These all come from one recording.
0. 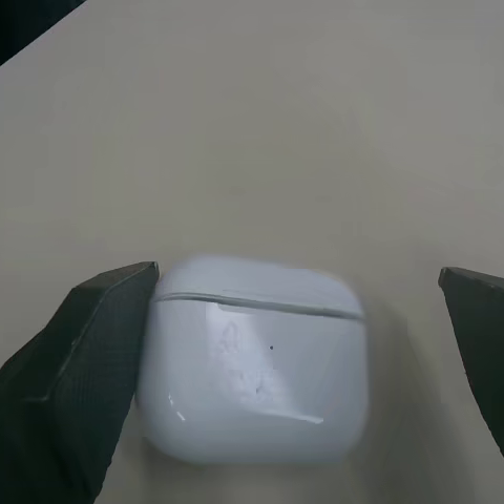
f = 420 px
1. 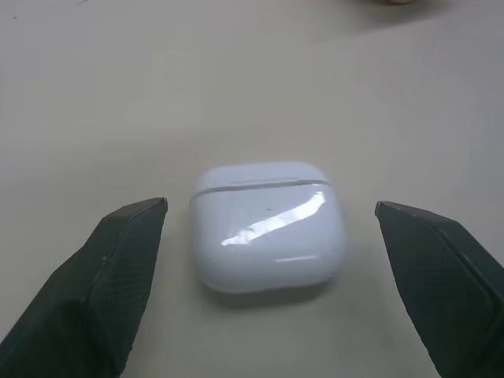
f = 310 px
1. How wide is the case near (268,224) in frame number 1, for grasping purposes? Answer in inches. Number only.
1.7
